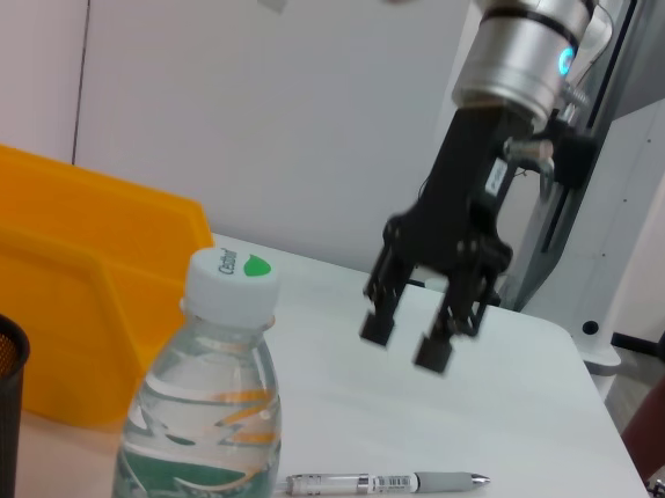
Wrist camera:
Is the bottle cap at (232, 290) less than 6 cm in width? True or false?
True.
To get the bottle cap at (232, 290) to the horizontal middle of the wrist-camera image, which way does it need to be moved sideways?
Right.
